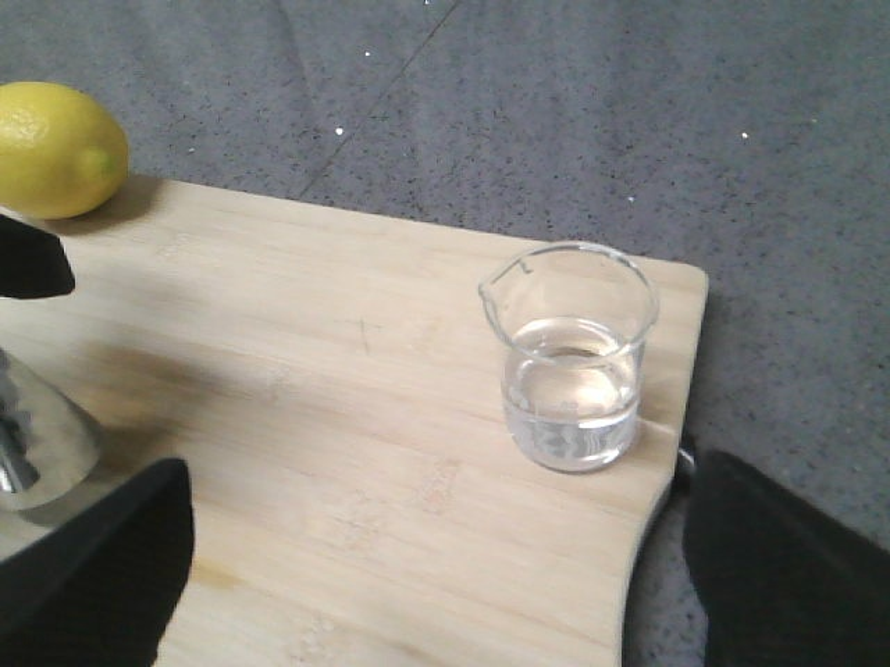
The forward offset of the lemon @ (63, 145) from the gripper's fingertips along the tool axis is 22.5 cm.
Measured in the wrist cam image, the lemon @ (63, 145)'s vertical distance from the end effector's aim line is 3.5 cm up.
